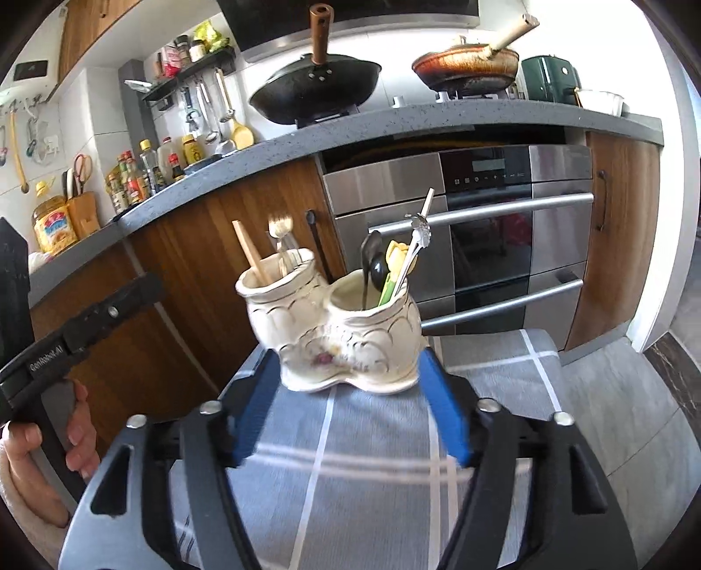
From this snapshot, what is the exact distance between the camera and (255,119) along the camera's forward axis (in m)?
0.820

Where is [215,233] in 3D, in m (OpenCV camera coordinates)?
(-0.252, -0.103, 0.465)

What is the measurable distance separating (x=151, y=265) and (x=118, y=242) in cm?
10.2

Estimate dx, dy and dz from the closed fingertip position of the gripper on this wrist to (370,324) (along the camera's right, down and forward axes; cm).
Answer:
(1.9, -0.5, 9.8)

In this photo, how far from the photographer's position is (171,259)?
49.0cm

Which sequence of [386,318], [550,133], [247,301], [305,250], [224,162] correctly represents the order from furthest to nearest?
[550,133] → [224,162] → [305,250] → [247,301] → [386,318]

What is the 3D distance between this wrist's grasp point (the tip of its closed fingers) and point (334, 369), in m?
0.164

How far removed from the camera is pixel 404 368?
0.859 ft

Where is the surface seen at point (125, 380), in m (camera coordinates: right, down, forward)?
(-0.462, 0.193, 0.395)

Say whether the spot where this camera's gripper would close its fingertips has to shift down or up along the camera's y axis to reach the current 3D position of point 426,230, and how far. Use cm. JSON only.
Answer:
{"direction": "up", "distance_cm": 8.3}

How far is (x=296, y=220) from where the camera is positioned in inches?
17.96

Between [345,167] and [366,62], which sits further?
[366,62]

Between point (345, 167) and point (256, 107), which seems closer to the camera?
point (345, 167)

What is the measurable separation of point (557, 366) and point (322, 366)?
0.890ft

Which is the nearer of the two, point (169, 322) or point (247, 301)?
point (247, 301)

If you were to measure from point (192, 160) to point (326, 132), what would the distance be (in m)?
0.758

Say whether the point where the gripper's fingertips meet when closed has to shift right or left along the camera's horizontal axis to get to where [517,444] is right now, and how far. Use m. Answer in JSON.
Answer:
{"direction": "right", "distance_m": 0.046}

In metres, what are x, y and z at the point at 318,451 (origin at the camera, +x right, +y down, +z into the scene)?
(-0.029, 0.166, 0.237)

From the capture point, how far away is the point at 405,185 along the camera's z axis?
1.391 ft

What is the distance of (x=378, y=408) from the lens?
0.266 m

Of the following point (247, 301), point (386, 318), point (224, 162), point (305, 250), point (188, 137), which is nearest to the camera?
point (386, 318)

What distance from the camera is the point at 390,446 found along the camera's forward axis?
225 mm

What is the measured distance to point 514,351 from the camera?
0.885ft

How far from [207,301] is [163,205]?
234 mm

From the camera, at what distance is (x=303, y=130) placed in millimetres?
355

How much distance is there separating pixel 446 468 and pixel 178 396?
0.638 m

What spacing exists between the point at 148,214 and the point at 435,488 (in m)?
0.610
